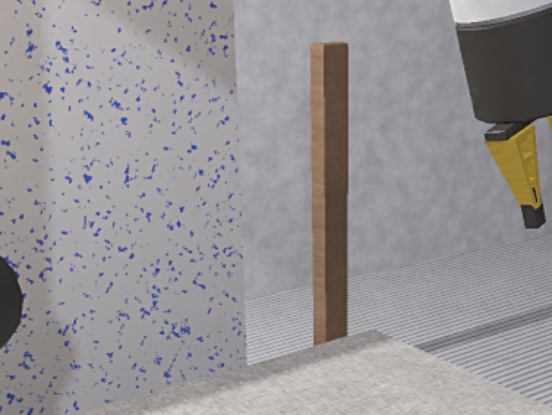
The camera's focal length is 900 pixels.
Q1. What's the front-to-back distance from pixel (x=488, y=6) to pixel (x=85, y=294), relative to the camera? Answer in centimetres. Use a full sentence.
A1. The camera's distance to pixel (x=85, y=294) is greater than its distance to pixel (x=488, y=6) by 61.7 cm.

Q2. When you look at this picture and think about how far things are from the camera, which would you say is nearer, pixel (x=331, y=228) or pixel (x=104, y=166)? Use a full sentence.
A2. The nearer to the camera, of pixel (x=331, y=228) and pixel (x=104, y=166), is pixel (x=104, y=166).

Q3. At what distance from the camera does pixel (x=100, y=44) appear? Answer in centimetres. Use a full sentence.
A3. Pixel (x=100, y=44) lies at roughly 108.8 cm from the camera.

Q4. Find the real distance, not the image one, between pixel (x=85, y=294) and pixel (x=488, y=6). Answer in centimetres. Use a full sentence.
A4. The vector from pixel (x=85, y=294) to pixel (x=488, y=6) has a length of 74.6 cm.

